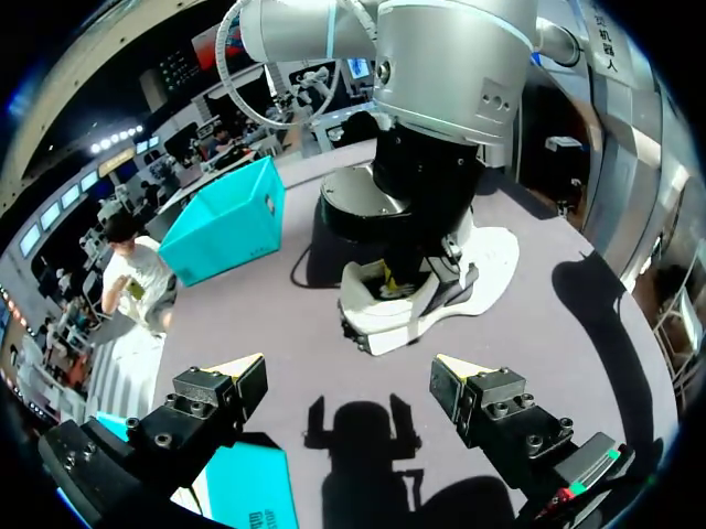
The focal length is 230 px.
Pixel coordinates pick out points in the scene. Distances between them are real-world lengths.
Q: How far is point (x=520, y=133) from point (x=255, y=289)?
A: 201.7 cm
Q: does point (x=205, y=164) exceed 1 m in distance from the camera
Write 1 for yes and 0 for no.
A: 1
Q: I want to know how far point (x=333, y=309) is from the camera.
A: 36.6 cm
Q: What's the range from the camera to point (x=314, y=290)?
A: 40.4 cm
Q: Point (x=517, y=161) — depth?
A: 142.0 cm
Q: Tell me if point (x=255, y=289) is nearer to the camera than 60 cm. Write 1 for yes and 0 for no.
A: 1
